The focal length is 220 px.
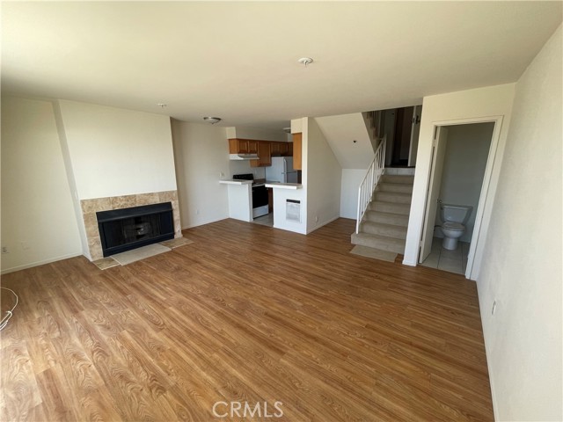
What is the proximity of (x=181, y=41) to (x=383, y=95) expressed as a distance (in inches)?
94.2

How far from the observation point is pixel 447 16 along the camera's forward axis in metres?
1.30

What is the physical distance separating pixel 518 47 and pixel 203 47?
2313 millimetres

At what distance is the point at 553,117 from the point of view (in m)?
1.31

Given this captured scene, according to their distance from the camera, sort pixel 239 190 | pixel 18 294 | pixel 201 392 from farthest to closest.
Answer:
pixel 239 190 → pixel 18 294 → pixel 201 392

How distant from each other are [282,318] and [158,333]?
1224 mm

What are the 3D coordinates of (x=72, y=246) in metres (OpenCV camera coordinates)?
(-3.57, 0.61, 3.84)

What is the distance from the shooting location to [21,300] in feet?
8.85

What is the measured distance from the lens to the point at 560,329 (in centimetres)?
90

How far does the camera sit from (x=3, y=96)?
295 centimetres

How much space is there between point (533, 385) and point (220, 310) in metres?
2.38

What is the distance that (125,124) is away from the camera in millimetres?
3838

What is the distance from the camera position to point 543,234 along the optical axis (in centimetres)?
122

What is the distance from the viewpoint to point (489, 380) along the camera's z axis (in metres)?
1.69

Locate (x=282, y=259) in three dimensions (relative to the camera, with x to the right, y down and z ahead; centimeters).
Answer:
(2, 81, 373)

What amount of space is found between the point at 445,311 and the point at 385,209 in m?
2.39

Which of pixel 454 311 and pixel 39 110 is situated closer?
pixel 454 311

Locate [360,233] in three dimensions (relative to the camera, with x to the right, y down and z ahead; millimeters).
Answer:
(1537, 438, 4387)

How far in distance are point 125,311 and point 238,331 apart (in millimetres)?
1354

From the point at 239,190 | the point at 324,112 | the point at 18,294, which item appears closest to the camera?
the point at 18,294

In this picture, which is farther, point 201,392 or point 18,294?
point 18,294

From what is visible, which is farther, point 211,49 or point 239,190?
point 239,190

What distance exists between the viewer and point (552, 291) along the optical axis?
101 centimetres
